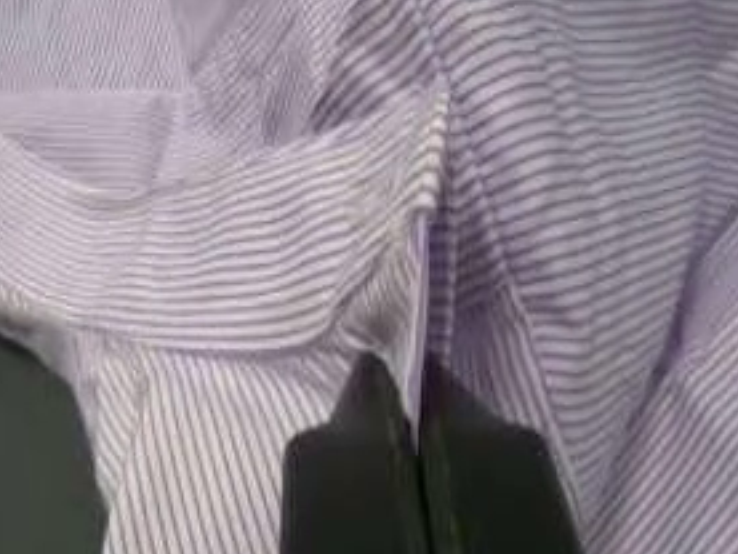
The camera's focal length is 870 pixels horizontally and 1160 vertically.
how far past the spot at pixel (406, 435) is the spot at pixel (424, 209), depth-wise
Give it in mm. 27
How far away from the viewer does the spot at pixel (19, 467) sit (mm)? 245
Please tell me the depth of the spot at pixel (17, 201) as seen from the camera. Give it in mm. 237
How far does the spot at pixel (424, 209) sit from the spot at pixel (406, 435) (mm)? 38
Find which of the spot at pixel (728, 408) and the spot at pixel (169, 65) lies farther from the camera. spot at pixel (169, 65)
